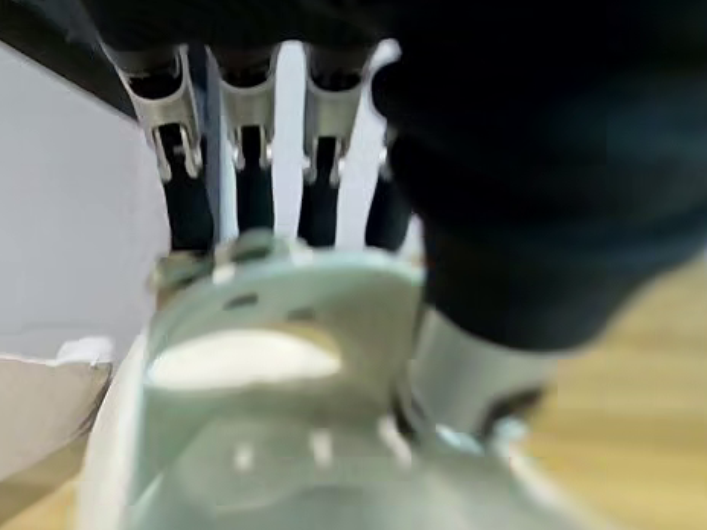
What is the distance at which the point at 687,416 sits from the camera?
177mm

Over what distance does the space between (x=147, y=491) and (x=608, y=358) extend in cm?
18.2

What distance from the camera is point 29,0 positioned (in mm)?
128

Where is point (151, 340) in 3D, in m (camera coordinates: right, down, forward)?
(-0.049, 0.018, 0.112)

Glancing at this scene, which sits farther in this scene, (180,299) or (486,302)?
(180,299)

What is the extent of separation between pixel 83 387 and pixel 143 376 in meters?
0.71

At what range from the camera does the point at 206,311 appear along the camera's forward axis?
0.12 meters

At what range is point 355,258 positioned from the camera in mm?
112

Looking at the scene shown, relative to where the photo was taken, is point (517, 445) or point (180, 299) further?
point (517, 445)

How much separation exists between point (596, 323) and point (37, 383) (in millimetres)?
843

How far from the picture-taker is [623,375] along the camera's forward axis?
0.20 m

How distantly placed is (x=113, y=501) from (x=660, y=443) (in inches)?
6.90

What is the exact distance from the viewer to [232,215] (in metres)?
0.25

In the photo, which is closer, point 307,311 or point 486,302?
point 486,302

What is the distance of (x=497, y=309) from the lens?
0.06 m

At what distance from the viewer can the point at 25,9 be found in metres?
0.13

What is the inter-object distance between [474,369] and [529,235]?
0.110 ft

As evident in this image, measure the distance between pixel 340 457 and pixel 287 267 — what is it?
0.147 ft

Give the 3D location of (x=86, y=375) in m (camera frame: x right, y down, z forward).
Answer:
(-0.409, 0.169, 0.704)

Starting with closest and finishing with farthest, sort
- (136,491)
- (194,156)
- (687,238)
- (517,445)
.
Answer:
1. (687,238)
2. (136,491)
3. (194,156)
4. (517,445)

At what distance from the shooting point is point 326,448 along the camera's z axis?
10.7 centimetres

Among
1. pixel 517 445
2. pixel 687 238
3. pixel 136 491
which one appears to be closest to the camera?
pixel 687 238

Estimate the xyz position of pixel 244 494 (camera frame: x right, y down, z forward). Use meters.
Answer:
(-0.022, 0.047, 0.096)
